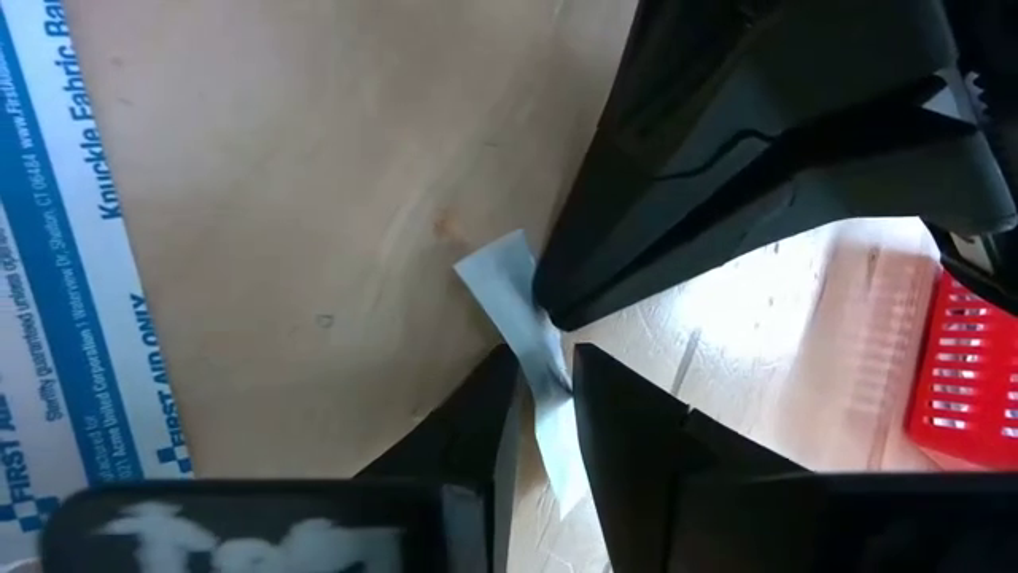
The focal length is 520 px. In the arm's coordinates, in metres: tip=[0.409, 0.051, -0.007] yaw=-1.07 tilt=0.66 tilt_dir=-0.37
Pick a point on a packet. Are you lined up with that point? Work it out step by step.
Packet: pixel (495, 272)
Spot straight below the gripper: (541, 370)
Gap right in the image: about -0.013 m
Gap up in the image: about 0.021 m
Image right, in the arm's axes = (cos(yaw), sin(yaw)) = (cos(-1.07), sin(-1.07)) = (0.480, -0.877)
Image up, in the arm's axes = (-sin(yaw), cos(yaw)) = (0.877, 0.480)
Move = gap right * image right + gap up * image up = -0.013 * (0.480, -0.877) + 0.021 * (0.877, 0.480) = (0.012, 0.021) m
Goal = tip + move = (0.409, 0.051) + (0.012, 0.021) = (0.421, 0.072) m
Distance to move = sqrt(0.012^2 + 0.021^2) = 0.024 m
Lined up (within 0.02 m)? 0.024 >= 0.02, so no
